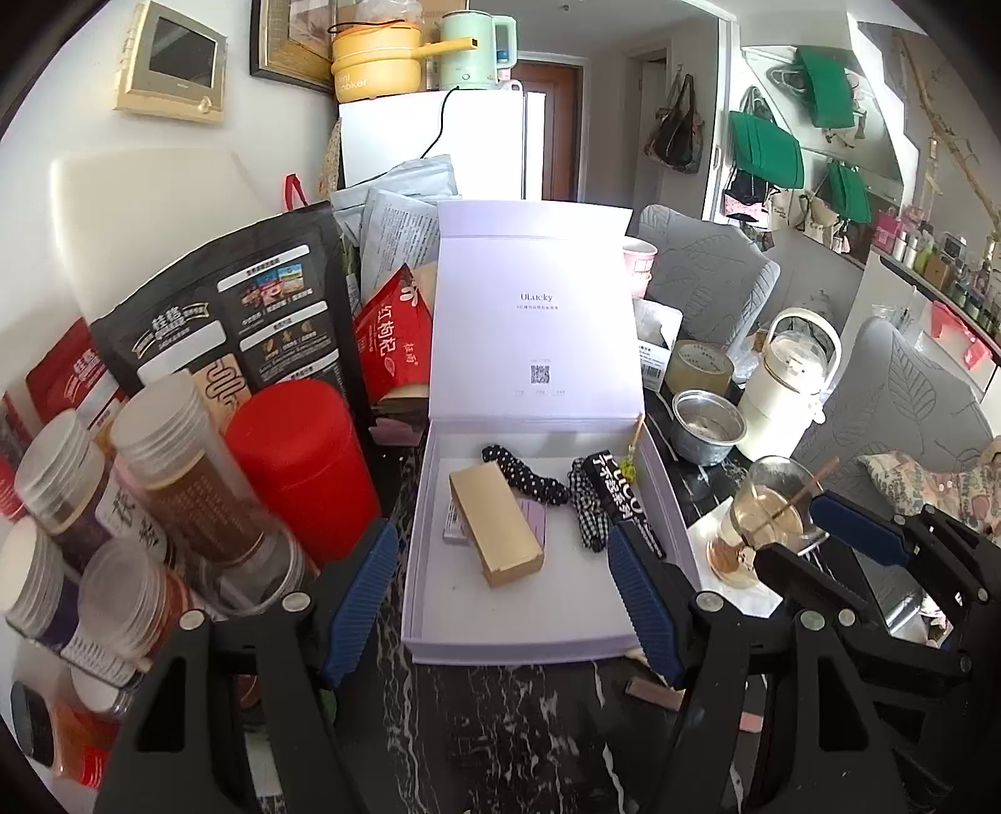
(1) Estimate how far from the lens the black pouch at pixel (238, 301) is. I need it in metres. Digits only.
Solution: 0.250
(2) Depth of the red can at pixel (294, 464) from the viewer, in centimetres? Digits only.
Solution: 22.6
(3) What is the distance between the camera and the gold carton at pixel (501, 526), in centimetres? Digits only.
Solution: 29.2
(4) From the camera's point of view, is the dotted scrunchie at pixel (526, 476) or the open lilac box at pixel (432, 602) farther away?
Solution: dotted scrunchie
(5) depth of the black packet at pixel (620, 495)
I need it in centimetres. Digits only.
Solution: 33.1
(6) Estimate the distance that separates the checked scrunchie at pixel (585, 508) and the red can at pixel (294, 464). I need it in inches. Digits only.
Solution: 9.8
